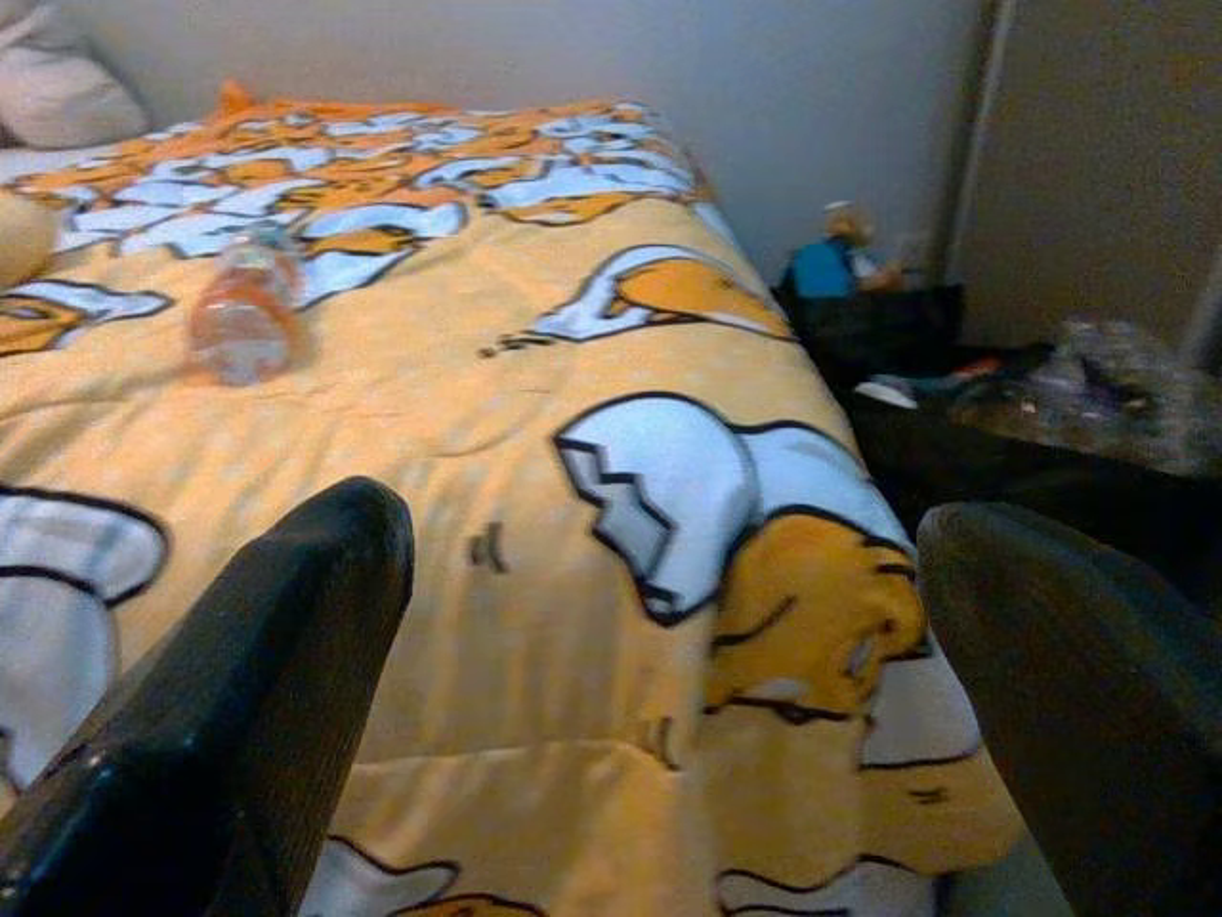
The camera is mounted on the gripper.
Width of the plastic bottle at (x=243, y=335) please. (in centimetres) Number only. 5.5
